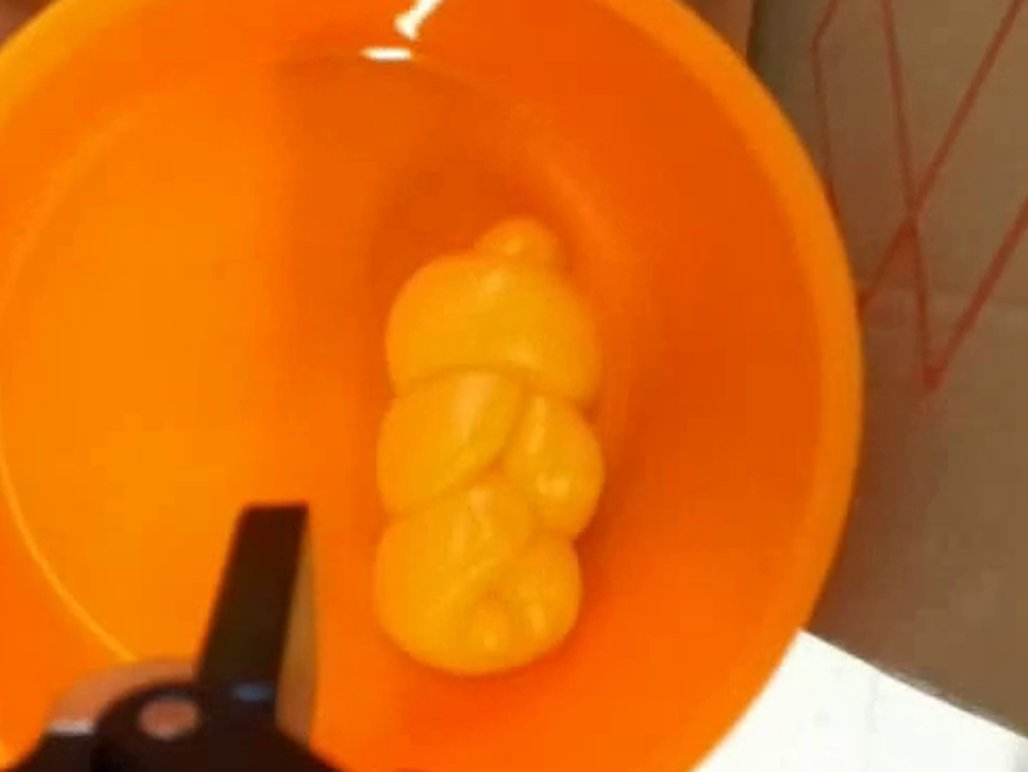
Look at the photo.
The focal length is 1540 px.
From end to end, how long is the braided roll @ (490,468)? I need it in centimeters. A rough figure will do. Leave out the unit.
8
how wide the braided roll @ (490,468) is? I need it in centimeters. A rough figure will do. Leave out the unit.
4
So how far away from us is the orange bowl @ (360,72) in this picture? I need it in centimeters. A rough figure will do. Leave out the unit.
27
